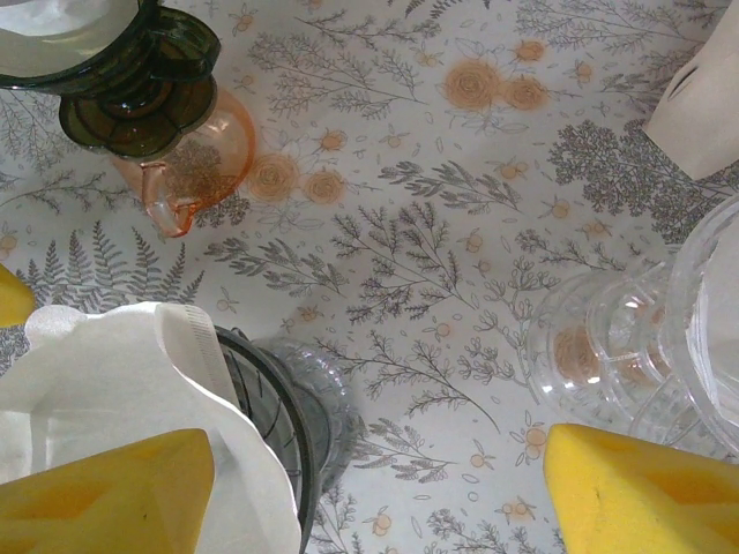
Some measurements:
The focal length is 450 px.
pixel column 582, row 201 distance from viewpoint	33.3 centimeters
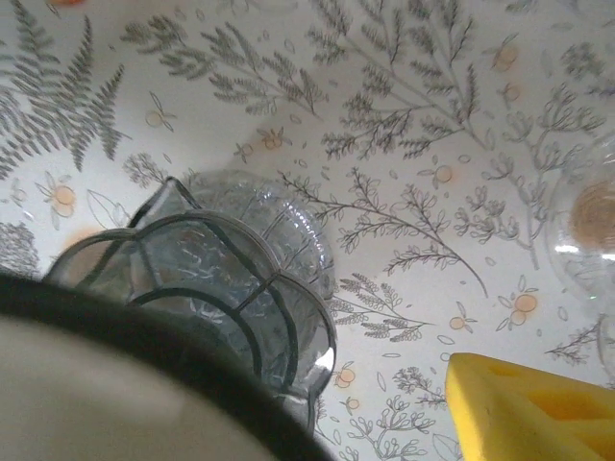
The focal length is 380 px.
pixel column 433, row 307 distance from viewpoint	22.3 centimeters
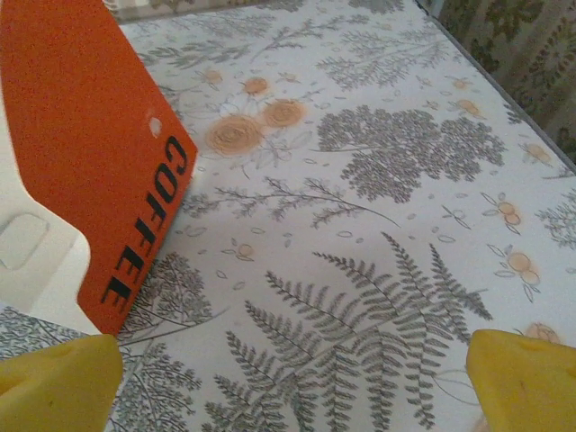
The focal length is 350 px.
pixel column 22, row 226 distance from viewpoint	17.5 centimeters
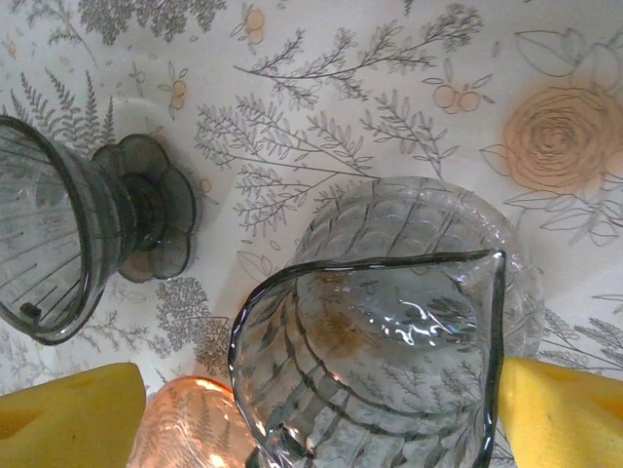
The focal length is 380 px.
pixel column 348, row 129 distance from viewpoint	18.6 centimeters
